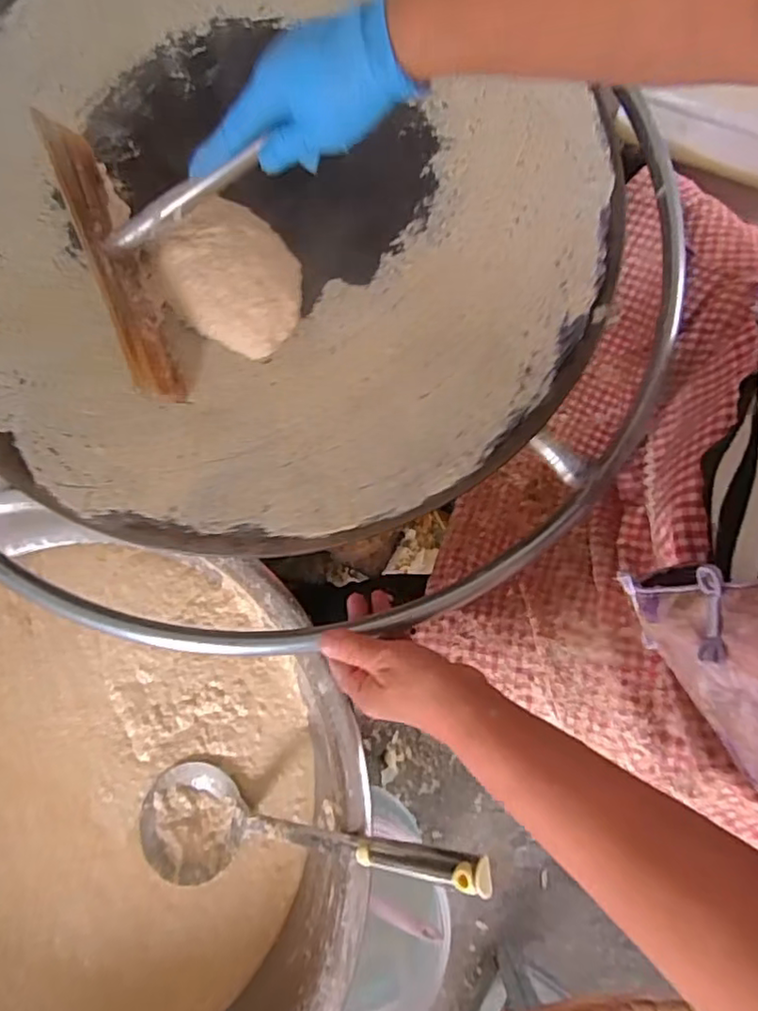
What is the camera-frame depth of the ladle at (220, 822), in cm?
54.0
